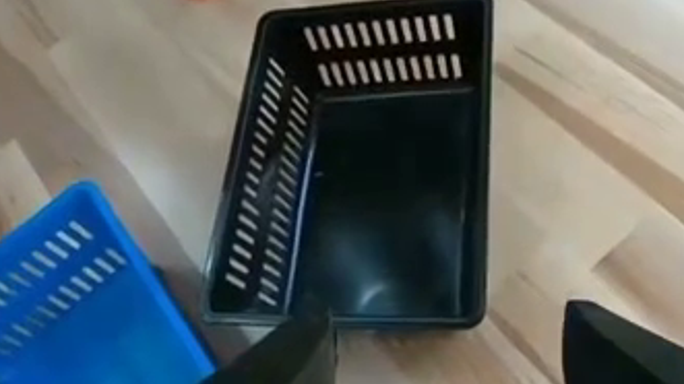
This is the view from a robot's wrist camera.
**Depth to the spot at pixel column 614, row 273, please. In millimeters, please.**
278 millimeters

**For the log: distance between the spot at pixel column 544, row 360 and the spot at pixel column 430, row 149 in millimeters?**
116 millimeters

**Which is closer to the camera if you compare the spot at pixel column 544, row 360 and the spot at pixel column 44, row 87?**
the spot at pixel column 544, row 360

